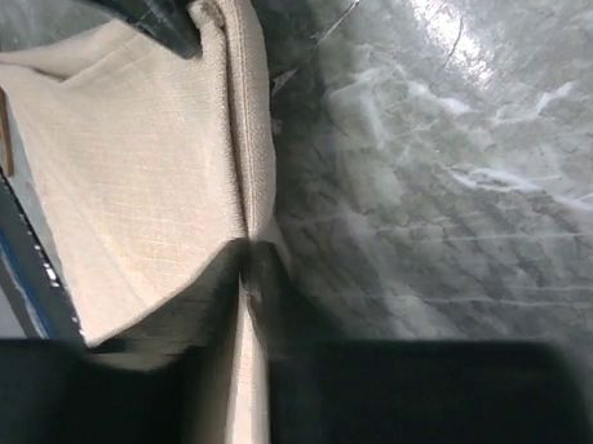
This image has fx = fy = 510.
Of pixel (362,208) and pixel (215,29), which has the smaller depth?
pixel (215,29)
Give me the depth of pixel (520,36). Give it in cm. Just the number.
12.1
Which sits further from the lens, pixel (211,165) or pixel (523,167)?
pixel (211,165)
